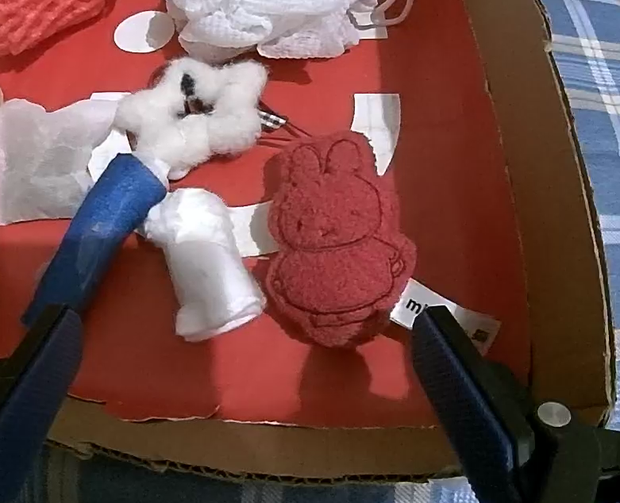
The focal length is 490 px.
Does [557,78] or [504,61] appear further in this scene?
[504,61]

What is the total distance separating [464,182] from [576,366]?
88 millimetres

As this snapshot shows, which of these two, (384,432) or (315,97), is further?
(315,97)

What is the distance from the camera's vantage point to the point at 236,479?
0.110 metres

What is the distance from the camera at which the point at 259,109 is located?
0.191 meters

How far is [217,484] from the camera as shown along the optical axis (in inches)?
5.73

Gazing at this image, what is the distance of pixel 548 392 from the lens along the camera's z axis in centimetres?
11.2

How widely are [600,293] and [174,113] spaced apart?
0.535ft

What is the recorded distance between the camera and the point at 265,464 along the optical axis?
0.116m

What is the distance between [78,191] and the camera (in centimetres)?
17.3

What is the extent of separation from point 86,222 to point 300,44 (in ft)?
0.344

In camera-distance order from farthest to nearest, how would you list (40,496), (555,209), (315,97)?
(315,97) > (40,496) > (555,209)

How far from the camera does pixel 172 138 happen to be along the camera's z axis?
16.9cm

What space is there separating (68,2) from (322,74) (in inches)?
5.10

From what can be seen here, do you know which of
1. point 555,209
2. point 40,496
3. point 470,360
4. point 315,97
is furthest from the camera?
point 315,97

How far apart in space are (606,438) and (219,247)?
0.122 metres

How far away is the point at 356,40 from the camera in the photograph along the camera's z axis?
0.202 metres

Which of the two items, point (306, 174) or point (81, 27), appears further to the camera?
point (81, 27)

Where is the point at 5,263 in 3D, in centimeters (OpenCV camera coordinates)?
(-12.2, 0.9, 17.1)

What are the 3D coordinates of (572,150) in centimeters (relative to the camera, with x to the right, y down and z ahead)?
(6.5, -2.2, 10.6)

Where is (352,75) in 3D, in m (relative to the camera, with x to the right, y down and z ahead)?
(0.020, -0.077, 0.206)

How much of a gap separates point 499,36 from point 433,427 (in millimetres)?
130

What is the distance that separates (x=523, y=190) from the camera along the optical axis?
138mm
